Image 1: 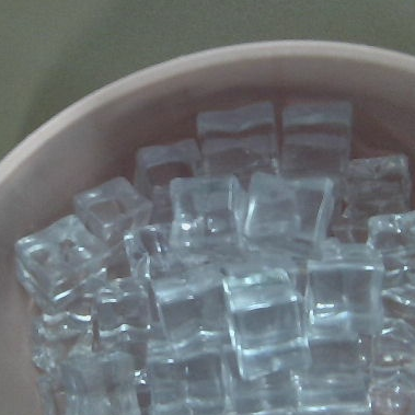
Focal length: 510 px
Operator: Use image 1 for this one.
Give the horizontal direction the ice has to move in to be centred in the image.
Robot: right
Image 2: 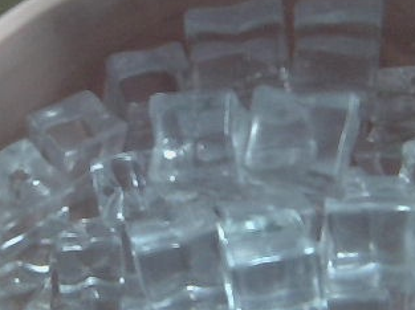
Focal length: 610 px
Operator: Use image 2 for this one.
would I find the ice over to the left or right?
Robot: left
